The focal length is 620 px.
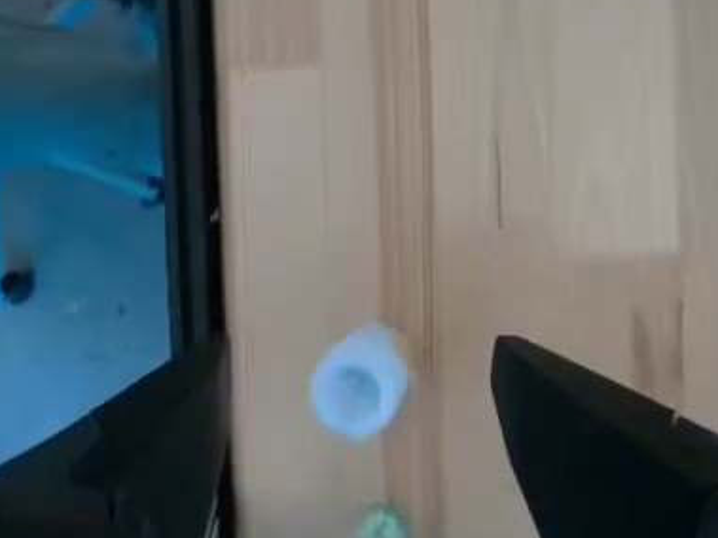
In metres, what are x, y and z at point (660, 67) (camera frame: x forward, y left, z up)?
(0.238, -0.115, 0.078)

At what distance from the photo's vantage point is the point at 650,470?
6.5 cm

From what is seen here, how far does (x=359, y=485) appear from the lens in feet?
0.882

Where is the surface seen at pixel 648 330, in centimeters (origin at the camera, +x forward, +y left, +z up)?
(24.3, -11.2, -2.4)

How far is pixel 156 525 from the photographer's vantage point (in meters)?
0.061

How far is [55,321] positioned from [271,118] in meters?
0.945

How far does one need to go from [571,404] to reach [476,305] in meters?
0.176

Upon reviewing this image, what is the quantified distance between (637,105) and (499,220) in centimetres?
6.8

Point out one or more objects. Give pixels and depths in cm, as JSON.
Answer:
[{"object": "bottle", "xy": [357, 379], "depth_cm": 21.1}]

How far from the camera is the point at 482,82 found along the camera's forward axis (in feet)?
0.822

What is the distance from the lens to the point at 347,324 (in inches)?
10.49

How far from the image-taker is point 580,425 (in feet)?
0.258

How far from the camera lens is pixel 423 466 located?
263 mm

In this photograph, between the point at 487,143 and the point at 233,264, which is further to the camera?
the point at 233,264

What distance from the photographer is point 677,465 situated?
0.063 meters

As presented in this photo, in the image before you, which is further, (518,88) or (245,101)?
(245,101)

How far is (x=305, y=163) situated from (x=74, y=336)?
3.054 ft

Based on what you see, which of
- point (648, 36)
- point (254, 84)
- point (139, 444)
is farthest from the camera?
point (254, 84)
